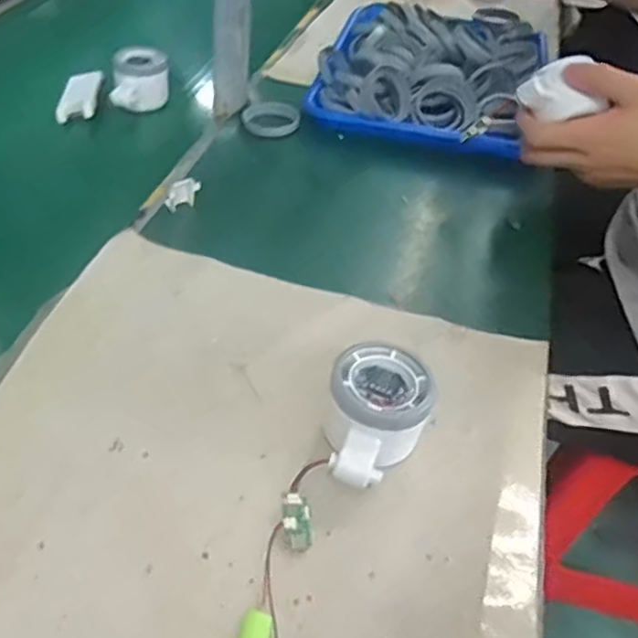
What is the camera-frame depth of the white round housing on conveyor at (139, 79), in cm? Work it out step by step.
Edge pixels: (139, 45), (139, 113)
Physical size across the view ≈ 7.5 cm
Size in the image = 113 - 45 = 68 px
Focal length ≈ 650 px
Depth = focal length · physical size / size in the image = 650 · 7.5 / 68 = 71.7 cm
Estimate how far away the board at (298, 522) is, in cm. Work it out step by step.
Edge pixels: (294, 492), (297, 552)
Physical size across the view ≈ 3.2 cm
Size in the image = √((297 - 294)² + (552 - 492)²) = 60 px
Depth = focal length · physical size / size in the image = 650 · 3.2 / 60 = 34.7 cm
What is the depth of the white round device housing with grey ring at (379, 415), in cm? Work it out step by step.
Edge pixels: (368, 342), (368, 487)
Physical size across the view ≈ 8.5 cm
Size in the image = 487 - 342 = 145 px
Depth = focal length · physical size / size in the image = 650 · 8.5 / 145 = 38.1 cm
